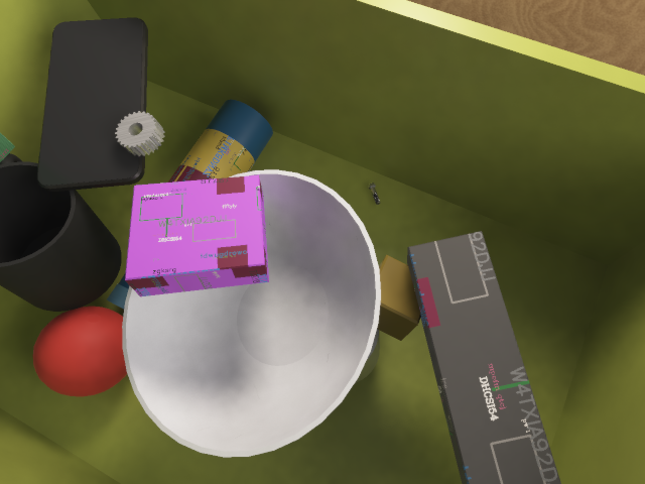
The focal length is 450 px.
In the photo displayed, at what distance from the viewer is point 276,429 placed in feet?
0.913

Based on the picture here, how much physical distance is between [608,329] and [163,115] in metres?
0.522

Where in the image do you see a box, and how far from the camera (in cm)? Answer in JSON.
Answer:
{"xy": [197, 236], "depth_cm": 28.7}

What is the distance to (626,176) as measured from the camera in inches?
12.23

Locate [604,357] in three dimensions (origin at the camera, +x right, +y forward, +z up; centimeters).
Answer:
(22.7, 34.6, -9.3)

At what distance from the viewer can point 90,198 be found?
52.6 cm

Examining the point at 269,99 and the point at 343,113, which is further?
the point at 269,99

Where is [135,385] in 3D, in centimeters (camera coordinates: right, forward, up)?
(-11.8, 29.9, -9.1)

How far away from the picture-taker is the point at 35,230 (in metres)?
0.433

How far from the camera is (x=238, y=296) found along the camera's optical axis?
1.172ft

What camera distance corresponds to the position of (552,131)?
1.014ft

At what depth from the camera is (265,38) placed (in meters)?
0.384

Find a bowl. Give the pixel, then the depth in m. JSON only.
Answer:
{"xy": [262, 335], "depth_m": 0.340}

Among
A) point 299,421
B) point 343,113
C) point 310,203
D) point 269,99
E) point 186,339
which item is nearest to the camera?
point 299,421

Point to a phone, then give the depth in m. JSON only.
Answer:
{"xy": [93, 104], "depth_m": 0.371}

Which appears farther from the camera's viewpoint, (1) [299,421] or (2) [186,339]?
(2) [186,339]

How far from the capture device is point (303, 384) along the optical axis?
1.014ft

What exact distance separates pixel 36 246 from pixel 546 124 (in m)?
0.445

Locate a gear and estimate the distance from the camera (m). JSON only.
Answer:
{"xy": [140, 133], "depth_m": 0.344}

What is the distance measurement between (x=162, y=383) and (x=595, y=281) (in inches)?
15.47
